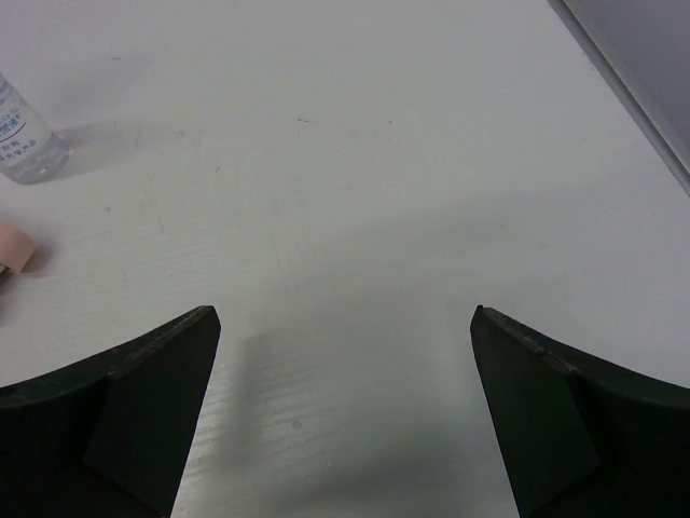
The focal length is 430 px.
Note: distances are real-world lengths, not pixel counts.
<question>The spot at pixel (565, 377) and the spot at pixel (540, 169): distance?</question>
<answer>Roughly 17.1 cm in a straight line.</answer>
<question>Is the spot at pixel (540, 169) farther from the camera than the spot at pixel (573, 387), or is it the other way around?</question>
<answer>Farther: the spot at pixel (540, 169)</answer>
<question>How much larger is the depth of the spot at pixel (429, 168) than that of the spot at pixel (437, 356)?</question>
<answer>Just about 4.1 cm.</answer>
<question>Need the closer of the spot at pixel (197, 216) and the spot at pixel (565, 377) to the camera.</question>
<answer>That would be the spot at pixel (565, 377).</answer>
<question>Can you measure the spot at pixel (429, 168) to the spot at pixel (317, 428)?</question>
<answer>Estimated: 14.0 cm.</answer>
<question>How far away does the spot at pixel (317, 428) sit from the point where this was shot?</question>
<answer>I'd say 17.0 cm.</answer>
